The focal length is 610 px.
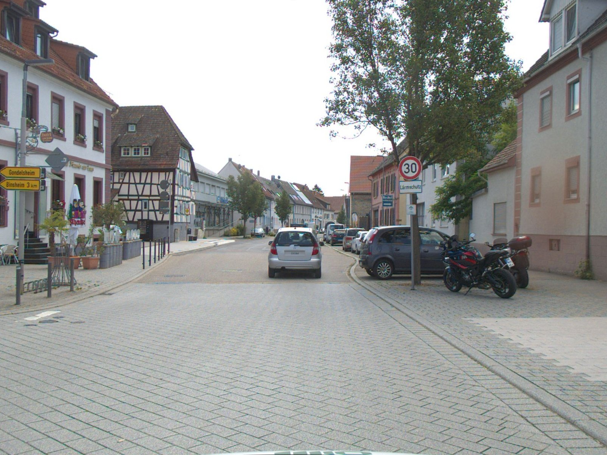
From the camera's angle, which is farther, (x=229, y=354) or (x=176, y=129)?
(x=176, y=129)

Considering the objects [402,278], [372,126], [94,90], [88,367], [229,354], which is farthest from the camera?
[94,90]

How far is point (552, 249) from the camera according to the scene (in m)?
22.3

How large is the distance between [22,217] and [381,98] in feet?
53.0

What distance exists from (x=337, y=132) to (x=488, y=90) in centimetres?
418

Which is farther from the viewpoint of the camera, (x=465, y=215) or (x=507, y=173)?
(x=465, y=215)

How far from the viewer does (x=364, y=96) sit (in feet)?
57.9

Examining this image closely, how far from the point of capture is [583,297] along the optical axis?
13.6 m

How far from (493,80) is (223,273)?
10718 mm

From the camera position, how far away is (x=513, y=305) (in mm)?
12475

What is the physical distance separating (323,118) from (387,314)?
781 cm

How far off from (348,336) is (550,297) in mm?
6629

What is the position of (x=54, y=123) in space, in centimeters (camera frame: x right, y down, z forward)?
(-1149, -458, 2798)

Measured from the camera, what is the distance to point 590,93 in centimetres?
1924

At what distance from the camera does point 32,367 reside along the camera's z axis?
6.63m

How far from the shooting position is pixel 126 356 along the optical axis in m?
7.26

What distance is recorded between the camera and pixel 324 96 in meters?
16.8

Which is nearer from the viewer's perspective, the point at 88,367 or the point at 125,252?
the point at 88,367

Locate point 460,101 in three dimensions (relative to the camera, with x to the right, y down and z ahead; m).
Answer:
(3.94, -3.01, 15.42)

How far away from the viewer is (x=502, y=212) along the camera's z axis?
2792 centimetres

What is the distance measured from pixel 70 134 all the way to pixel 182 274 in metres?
12.1

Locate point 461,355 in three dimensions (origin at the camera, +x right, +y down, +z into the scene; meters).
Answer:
(1.98, 1.52, 7.71)

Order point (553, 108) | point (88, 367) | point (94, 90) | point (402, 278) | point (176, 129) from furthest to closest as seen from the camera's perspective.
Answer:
1. point (176, 129)
2. point (94, 90)
3. point (553, 108)
4. point (402, 278)
5. point (88, 367)
